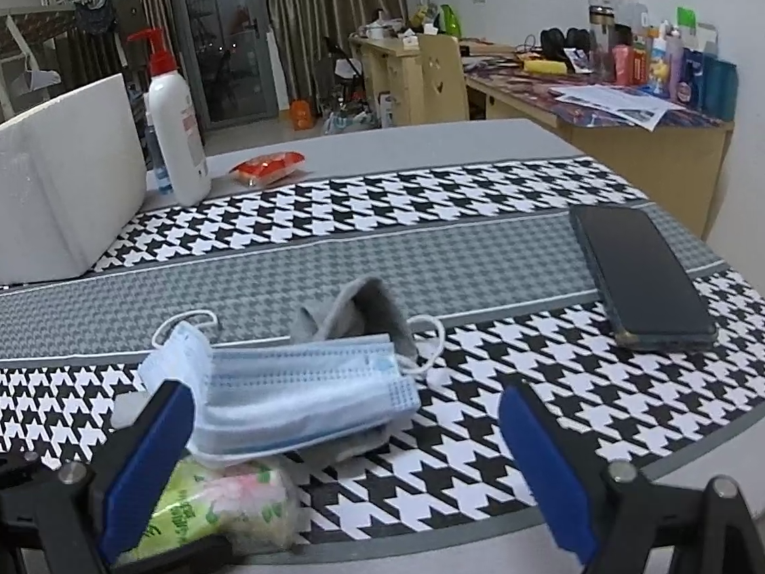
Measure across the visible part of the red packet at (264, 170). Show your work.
Actual span ≈ 8.1 cm
Edge pixels: (236, 180), (304, 157)
Span in pixels = √((304 − 236)² + (180 − 157)²) = 72 px
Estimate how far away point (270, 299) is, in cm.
27.5
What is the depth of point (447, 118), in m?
1.133
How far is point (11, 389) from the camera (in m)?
0.220
